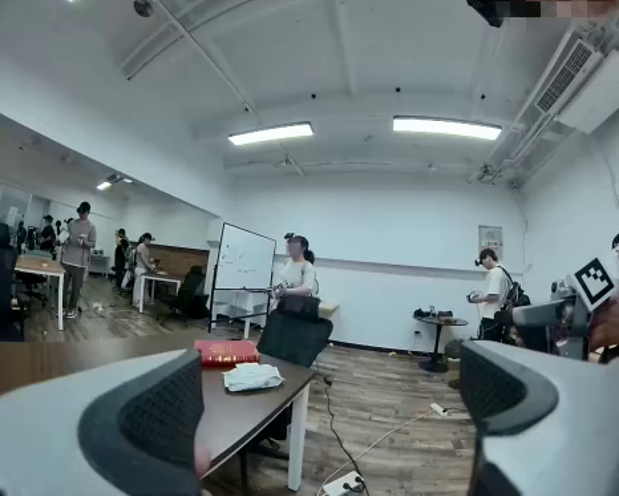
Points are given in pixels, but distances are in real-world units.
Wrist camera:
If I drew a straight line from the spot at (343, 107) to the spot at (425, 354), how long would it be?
3957 millimeters or so.
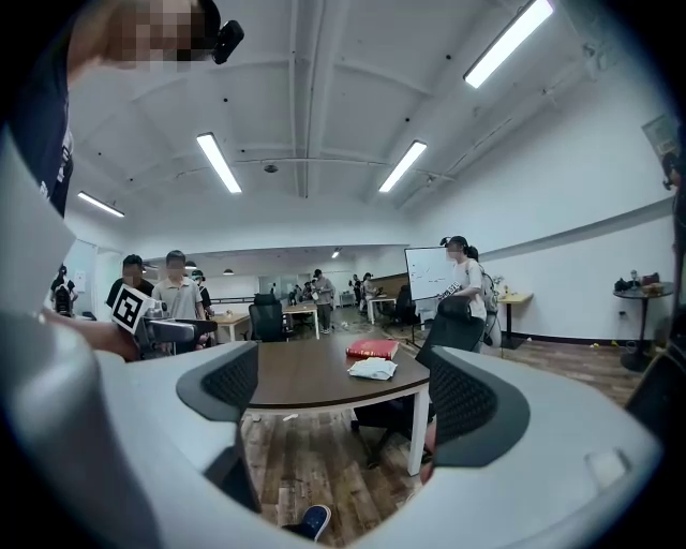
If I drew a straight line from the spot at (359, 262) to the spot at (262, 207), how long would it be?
3482 millimeters or so.
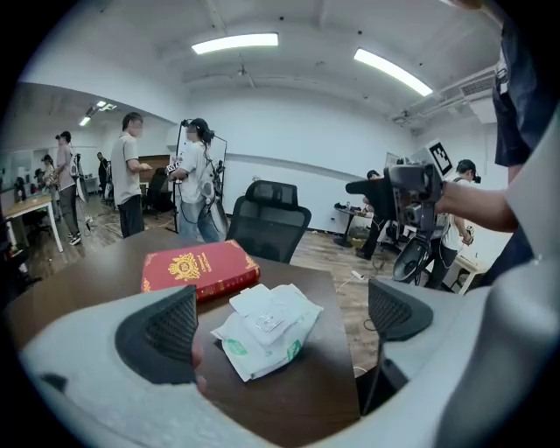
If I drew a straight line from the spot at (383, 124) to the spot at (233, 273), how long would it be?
3898 millimeters or so.
